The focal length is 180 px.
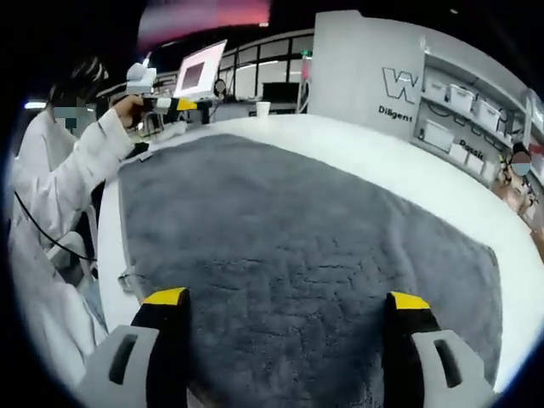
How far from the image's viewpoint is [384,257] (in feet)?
0.539

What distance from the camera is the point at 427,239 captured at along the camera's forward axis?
0.192m

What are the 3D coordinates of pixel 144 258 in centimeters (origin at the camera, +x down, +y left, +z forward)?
(4.4, 12.9, 12.9)

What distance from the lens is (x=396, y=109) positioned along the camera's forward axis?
6.093 feet

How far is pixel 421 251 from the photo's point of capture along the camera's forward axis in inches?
6.79

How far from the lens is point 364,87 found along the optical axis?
78.29 inches

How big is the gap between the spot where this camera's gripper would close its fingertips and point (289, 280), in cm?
1.2

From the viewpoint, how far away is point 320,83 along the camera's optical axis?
7.642ft

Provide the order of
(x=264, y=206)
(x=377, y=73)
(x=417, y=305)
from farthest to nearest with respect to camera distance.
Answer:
(x=377, y=73) → (x=264, y=206) → (x=417, y=305)

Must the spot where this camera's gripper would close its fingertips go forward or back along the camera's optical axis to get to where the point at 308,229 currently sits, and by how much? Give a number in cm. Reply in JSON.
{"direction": "forward", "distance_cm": 6.3}

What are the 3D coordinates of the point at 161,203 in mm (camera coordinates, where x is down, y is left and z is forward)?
(-11, 157, 199)

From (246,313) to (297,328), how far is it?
3.7cm

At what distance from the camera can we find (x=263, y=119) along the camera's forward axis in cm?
81.3

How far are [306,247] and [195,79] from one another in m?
0.795

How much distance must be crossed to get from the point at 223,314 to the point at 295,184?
0.205m

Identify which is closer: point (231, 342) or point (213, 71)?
point (231, 342)

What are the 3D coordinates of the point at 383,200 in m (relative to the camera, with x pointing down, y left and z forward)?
(-0.019, -0.169, 0.264)

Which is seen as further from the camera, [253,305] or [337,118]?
[337,118]

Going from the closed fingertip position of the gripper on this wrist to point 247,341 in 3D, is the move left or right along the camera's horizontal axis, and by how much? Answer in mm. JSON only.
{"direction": "left", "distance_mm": 33}

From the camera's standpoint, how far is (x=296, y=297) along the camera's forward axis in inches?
4.94

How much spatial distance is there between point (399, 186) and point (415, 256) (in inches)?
8.75

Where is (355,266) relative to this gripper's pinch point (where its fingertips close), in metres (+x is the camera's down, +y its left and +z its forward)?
(-0.004, -0.058, 0.026)

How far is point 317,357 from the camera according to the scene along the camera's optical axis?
8.7cm

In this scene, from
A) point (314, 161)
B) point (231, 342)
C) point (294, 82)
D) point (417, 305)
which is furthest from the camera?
point (294, 82)

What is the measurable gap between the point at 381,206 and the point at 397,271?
0.406 feet

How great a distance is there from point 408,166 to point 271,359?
660 millimetres

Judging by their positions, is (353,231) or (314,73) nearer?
(353,231)
